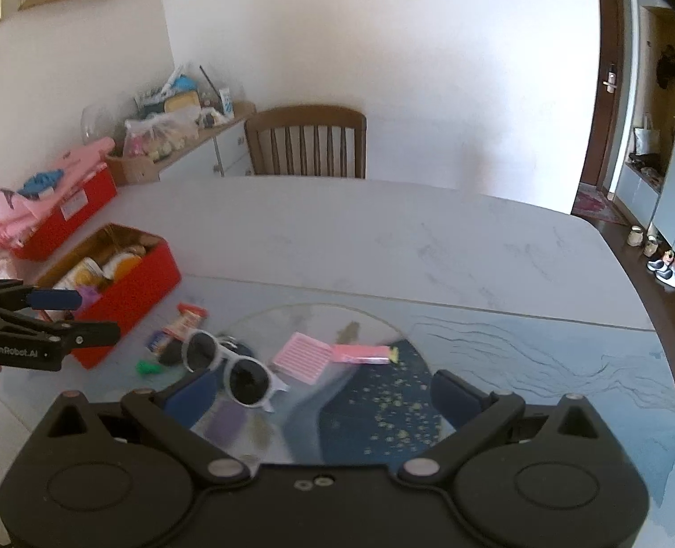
Assess if the spot at pixel (135, 273) is at a larger distance from the camera than the spot at pixel (339, 94). Yes or no? no
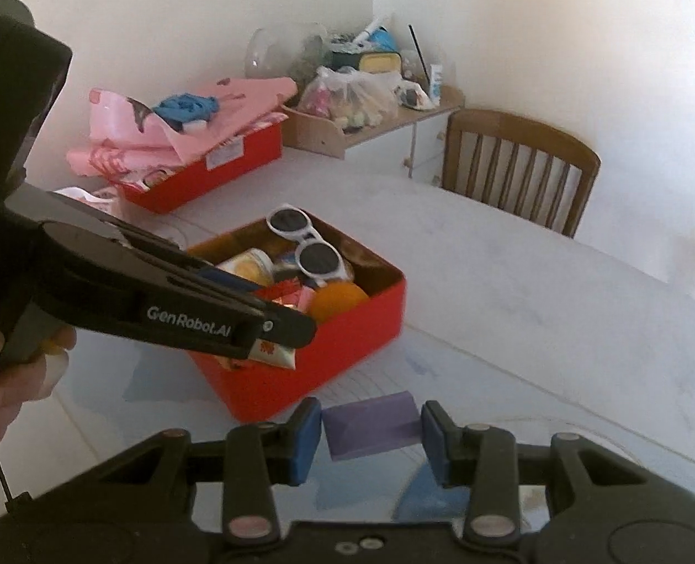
Assess if the spot at pixel (62, 240) is at a larger distance from the camera than the spot at pixel (398, 85). Yes or no? no
